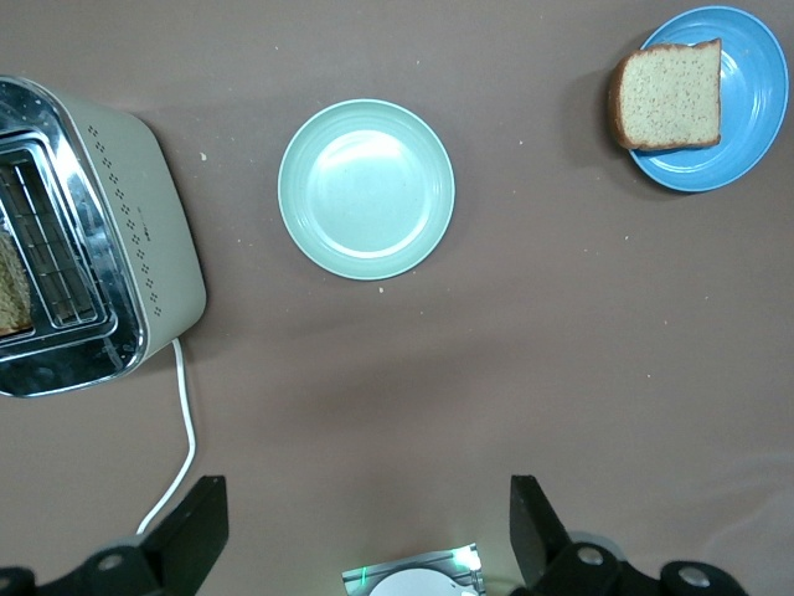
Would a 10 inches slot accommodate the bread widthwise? Yes.
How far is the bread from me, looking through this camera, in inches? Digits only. 20.7
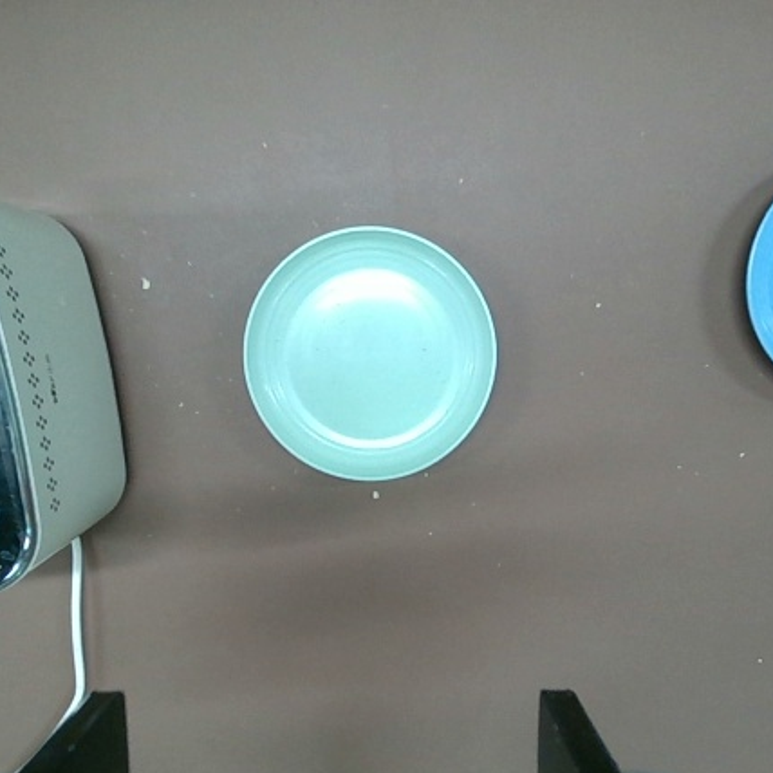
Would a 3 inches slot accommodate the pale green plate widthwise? No.
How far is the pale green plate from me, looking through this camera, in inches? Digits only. 22.3
